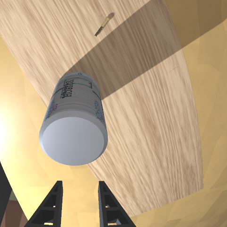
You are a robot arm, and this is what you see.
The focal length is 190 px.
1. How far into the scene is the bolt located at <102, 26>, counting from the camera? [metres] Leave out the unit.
0.231
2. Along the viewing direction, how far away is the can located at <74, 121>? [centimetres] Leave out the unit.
16.0
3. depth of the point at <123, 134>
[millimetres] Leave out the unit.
326
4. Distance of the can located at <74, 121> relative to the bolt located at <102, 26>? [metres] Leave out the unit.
0.142
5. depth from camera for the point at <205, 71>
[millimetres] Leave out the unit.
289
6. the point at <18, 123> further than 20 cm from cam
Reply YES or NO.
YES.
